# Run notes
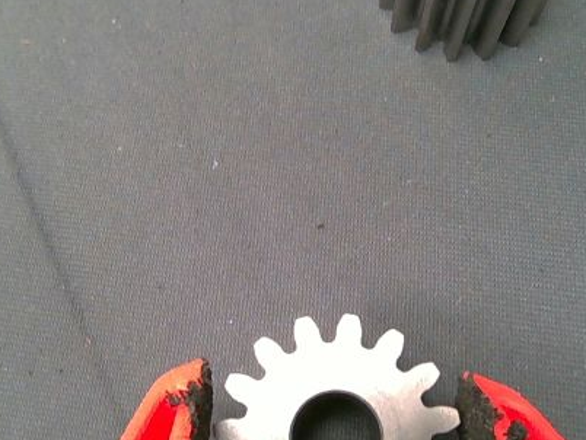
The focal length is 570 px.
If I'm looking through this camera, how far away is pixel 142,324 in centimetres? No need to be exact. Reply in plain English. About 13 cm.
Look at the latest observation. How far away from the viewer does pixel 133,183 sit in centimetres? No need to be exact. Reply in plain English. The depth is 14 cm.
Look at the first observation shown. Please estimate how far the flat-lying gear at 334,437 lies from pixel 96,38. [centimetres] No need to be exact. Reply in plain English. roughly 12 cm
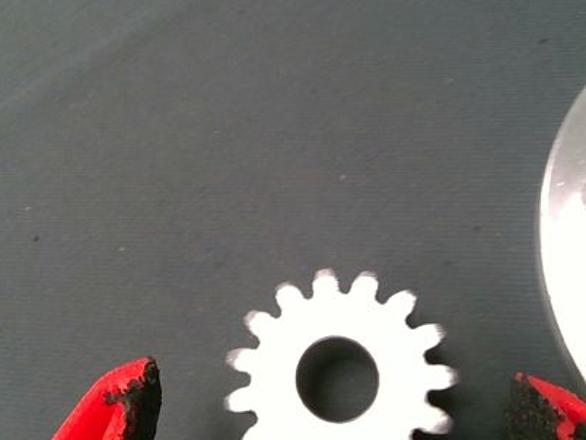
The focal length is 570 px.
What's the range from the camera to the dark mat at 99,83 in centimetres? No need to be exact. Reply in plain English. It's 16 cm away.
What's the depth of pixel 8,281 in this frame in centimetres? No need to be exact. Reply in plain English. About 15 cm.
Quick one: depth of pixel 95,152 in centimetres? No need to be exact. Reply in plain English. It's roughly 16 cm from the lens.
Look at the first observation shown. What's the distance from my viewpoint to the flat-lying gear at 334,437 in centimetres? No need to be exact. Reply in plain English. I'd say 11 cm.
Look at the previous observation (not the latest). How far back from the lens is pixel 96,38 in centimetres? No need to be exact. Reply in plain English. Somewhere near 15 cm.
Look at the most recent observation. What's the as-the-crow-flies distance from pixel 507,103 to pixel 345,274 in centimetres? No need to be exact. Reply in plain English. Roughly 6 cm in a straight line.
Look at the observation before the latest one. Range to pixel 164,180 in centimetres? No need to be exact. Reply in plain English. 14 cm or so.
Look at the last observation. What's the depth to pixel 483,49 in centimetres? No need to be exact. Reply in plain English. Roughly 15 cm from the viewpoint.
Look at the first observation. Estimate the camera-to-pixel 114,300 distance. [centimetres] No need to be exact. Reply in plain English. Estimated at 13 cm.
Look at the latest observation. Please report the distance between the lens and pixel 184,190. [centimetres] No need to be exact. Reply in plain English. 15 cm from the camera.
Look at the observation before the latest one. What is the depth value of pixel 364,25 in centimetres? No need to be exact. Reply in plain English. Pixel 364,25 sits about 15 cm away.
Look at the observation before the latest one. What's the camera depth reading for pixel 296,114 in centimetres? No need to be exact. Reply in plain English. I'd say 14 cm.
